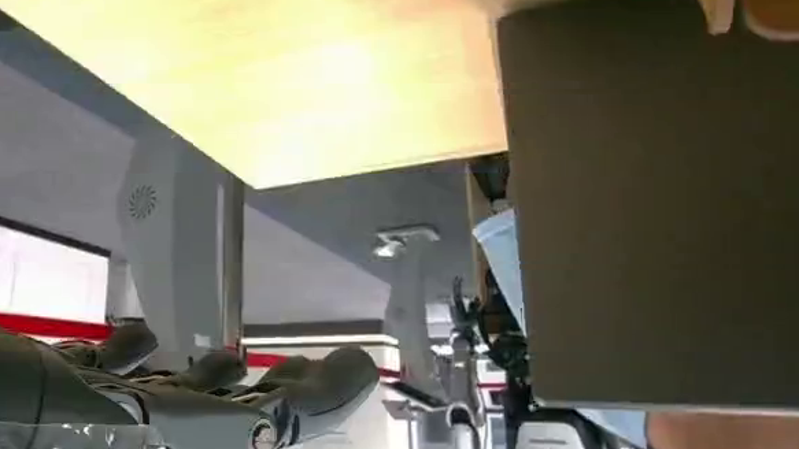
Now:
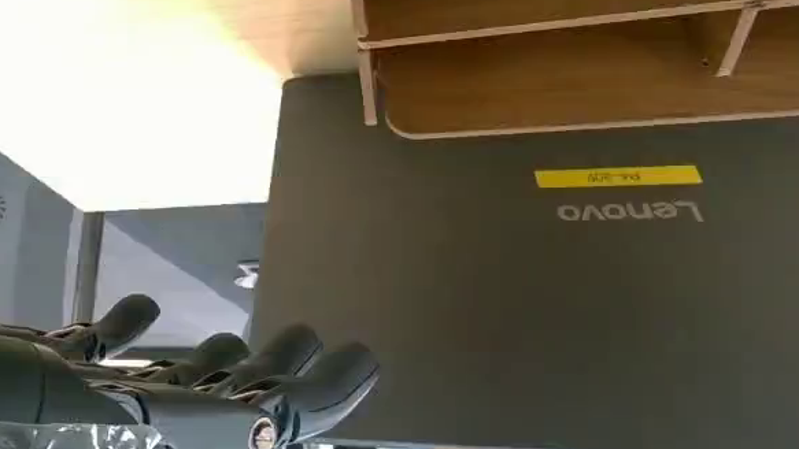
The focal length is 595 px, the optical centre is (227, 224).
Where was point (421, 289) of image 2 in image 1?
[735, 229]
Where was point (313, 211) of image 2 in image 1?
[569, 155]
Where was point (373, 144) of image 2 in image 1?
[628, 72]
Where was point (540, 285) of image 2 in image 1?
out of view
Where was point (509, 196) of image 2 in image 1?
out of view
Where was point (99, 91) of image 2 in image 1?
[285, 60]
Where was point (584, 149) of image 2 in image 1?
out of view
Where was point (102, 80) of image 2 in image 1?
[290, 48]
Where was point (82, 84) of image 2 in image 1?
[269, 56]
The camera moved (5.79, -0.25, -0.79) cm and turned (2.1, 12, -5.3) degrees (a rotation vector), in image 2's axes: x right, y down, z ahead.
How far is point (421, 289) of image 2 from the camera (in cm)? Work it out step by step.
Same point in image 1: (735, 229)
Lens distortion: too large to triangulate
Estimated depth ≈ 28.0 cm
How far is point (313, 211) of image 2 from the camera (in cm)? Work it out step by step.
Same point in image 1: (569, 155)
Lens distortion: small
With the camera's turn undone = (569, 155) rotated by (-2.1, -12, 5.3) degrees = (422, 206)
Parallax in x = 422 - 313 = 109 px
Pixels from centre = 422 - 227 = 195 px
Depth = (focal length × move right - pixels from centre × move ahead) / parallax = (595 × 5.79 - 195 × (-0.79)) / 109 = (3445.05 - (-154.05)) / 109 = 3599.1 / 109 = 33.0 cm
